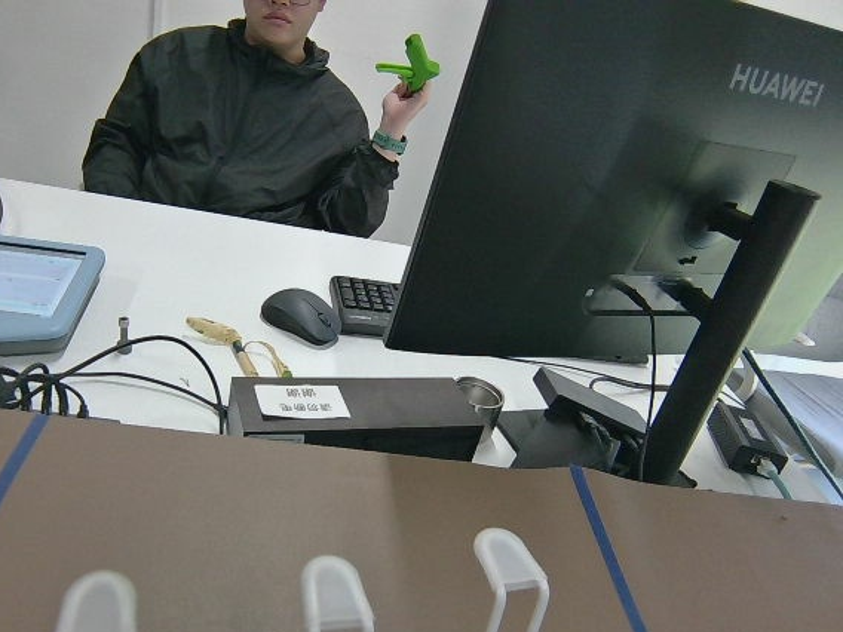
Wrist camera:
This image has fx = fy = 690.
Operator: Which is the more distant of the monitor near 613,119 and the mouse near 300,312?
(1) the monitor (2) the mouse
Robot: (2) the mouse
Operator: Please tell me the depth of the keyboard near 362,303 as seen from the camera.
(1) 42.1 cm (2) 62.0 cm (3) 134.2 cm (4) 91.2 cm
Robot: (4) 91.2 cm
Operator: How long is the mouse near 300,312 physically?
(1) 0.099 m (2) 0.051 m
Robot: (1) 0.099 m
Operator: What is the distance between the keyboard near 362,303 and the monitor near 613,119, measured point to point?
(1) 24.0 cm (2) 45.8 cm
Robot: (2) 45.8 cm
